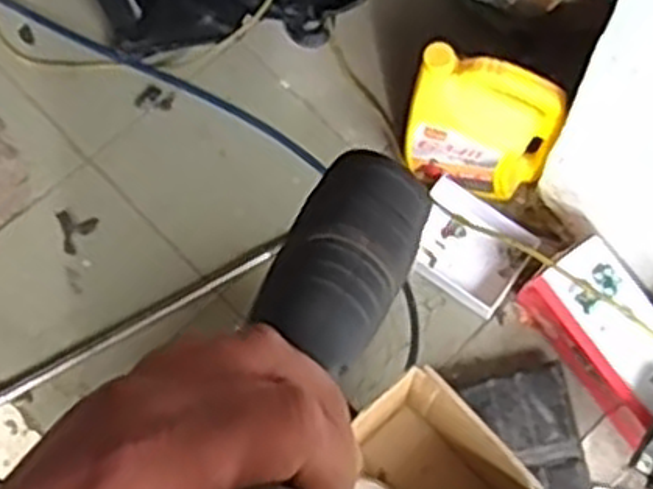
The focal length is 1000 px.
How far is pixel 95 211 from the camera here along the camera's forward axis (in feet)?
4.998

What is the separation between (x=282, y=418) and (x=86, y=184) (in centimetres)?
130.3

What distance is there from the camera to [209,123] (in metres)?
1.557

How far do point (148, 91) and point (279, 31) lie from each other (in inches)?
8.81

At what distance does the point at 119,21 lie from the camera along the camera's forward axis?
1.548 meters

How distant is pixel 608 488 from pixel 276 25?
856 mm

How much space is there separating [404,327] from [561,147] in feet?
1.150

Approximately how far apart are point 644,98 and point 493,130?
0.286 metres

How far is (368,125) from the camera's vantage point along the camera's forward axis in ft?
5.328

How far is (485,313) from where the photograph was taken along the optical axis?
1.464 meters

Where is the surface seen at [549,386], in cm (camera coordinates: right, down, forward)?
(31.1, 19.8, 138.0)

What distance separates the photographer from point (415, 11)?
1613 millimetres

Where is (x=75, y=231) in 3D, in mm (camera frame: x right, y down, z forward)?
(-367, -20, 1513)

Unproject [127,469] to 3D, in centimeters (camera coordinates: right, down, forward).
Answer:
(-5.3, 6.0, 27.3)

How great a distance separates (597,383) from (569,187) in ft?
0.907

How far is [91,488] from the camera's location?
27.3 centimetres

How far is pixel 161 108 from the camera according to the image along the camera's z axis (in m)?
1.577

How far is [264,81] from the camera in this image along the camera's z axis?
160.8cm
